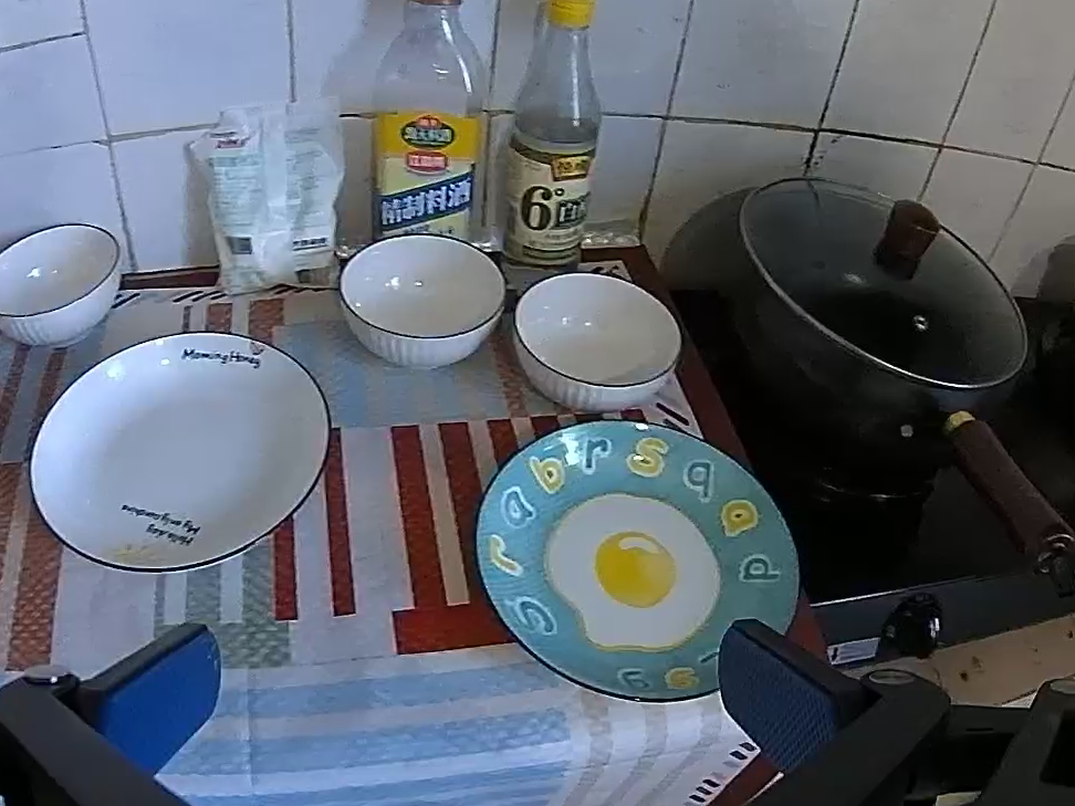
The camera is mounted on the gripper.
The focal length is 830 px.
Input: the move from the larger bowl @ [423, 296] to the smaller bowl @ [597, 341] in camera left/right, up/down, forward/back?
Output: 12.8 cm right, 3.5 cm down and 1.8 cm back
Input: which direction does the blue fried-egg plate @ [636, 559] need to be dragged to reach the larger bowl @ [423, 296], right or left?
Output: left
Input: I need to know whether the larger bowl @ [423, 296] is narrow enough for fingers that open to 30 cm. Is it? (yes/no)
Output: yes
Input: The lidded black pot @ [885, 311] is fixed in place; which horizontal direction should the blue fried-egg plate @ [636, 559] be shifted to reach it?
Output: right
